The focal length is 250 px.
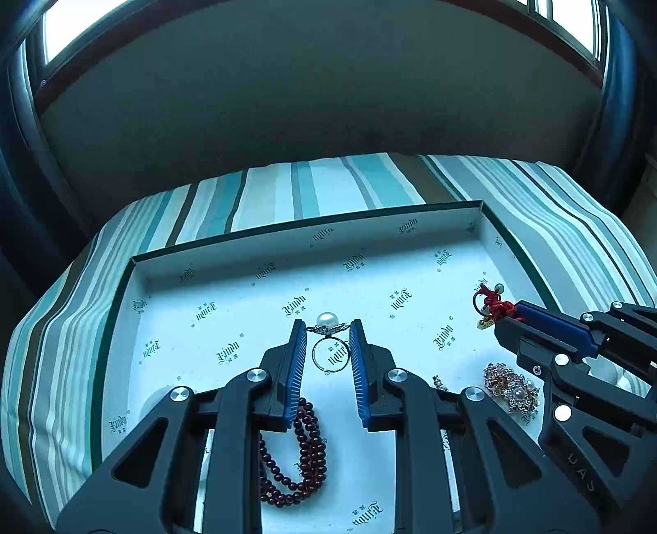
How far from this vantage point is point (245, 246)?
0.195 metres

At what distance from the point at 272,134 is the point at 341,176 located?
12.95 inches

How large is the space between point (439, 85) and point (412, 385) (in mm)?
675

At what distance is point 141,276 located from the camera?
0.188 meters

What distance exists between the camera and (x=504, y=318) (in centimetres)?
10.8

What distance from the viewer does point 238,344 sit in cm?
16.4

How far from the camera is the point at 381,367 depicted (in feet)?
0.285

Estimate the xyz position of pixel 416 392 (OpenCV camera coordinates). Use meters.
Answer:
(0.028, 0.040, 0.069)

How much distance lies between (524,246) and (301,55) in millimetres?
528

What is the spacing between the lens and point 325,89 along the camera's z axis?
46.0cm

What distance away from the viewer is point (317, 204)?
0.860ft

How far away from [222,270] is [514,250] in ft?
0.815

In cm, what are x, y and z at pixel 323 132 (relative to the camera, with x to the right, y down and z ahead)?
(-0.9, -31.6, 54.2)

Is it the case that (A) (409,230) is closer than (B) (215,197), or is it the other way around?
(A) (409,230)

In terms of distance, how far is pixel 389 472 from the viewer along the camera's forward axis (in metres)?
0.105

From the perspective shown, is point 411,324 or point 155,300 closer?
point 411,324

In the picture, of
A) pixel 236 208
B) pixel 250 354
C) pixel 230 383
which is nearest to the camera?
pixel 230 383

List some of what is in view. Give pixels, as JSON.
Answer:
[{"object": "dark red bead bracelet", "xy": [320, 461]}, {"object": "silver pearl ring", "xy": [328, 342]}]
